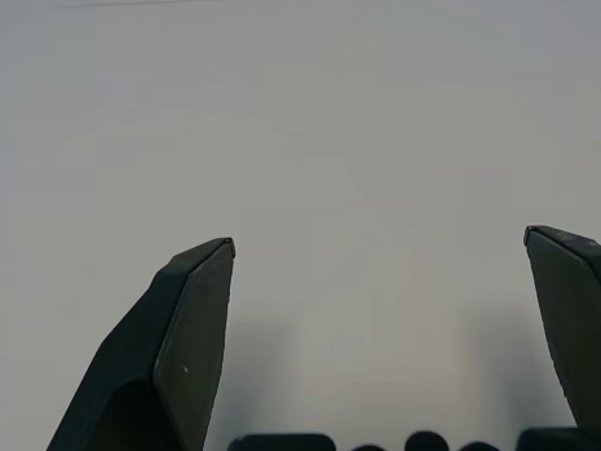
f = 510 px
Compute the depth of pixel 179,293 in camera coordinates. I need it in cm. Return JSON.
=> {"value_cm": 9.2}
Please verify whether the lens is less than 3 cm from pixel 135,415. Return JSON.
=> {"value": false}
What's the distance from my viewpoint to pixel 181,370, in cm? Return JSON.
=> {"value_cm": 8.7}
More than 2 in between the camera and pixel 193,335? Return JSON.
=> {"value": true}
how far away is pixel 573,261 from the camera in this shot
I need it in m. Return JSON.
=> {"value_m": 0.093}
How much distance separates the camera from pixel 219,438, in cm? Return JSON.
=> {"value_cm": 13.5}
